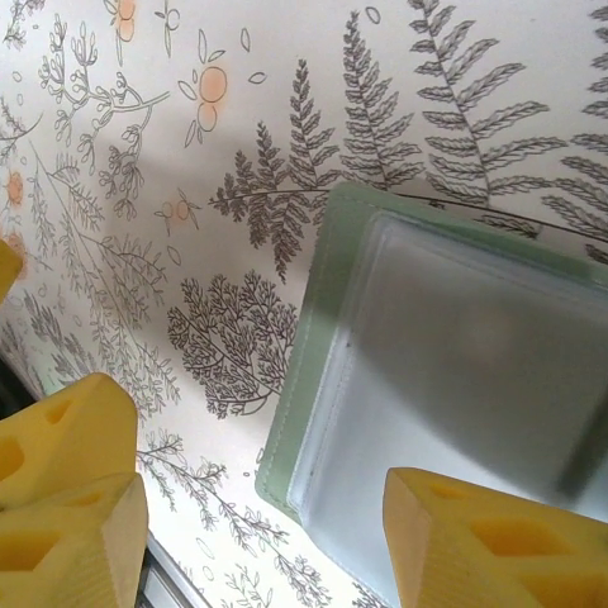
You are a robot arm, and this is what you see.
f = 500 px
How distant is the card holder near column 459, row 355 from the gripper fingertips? 2 in.
